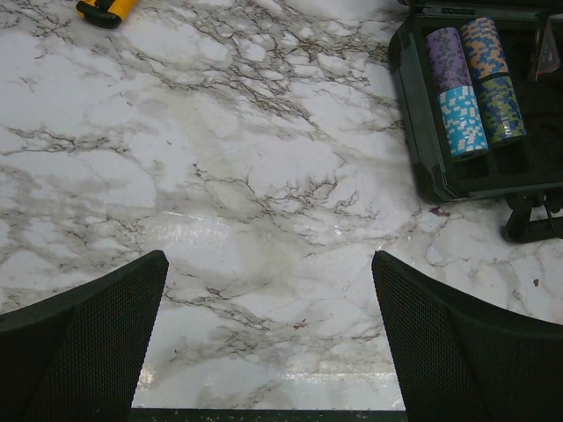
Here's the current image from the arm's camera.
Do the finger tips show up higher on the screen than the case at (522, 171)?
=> No.
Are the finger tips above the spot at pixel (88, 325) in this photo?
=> Yes.
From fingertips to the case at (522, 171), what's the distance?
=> I'd put it at 34.8 cm.
